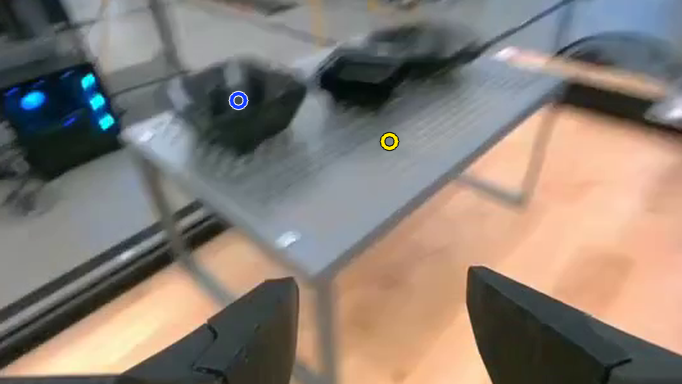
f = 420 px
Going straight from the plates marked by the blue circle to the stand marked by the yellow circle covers 111 millimeters.
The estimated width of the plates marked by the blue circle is 77 millimeters.
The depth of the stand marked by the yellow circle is 288 millimeters.
